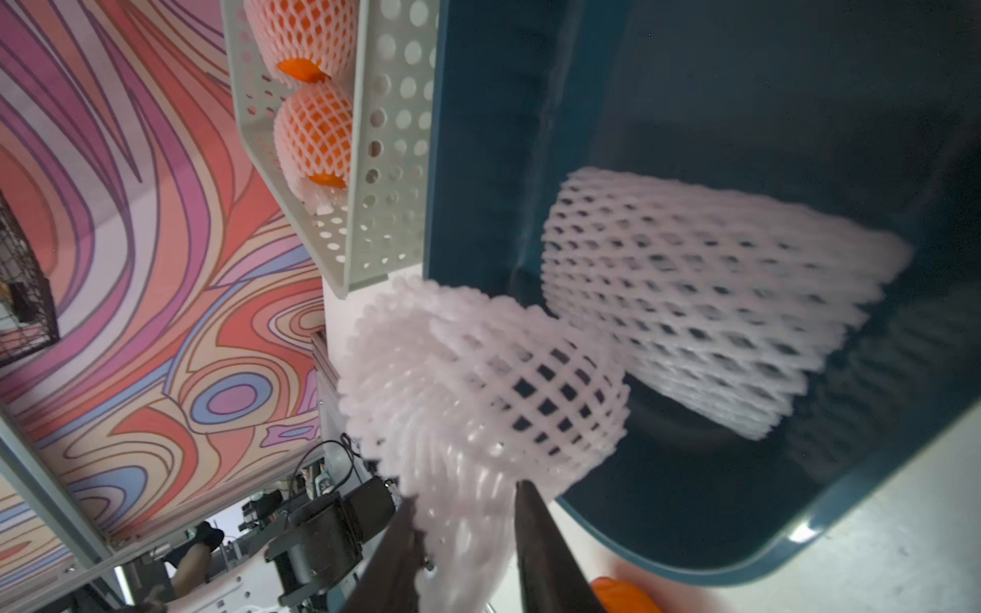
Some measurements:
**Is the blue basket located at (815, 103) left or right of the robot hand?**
Right.

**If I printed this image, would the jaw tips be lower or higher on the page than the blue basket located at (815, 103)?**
Lower.

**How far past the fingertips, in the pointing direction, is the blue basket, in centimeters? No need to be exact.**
Approx. 6 centimetres.

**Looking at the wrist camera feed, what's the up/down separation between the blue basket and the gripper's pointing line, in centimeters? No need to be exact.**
9 centimetres up.

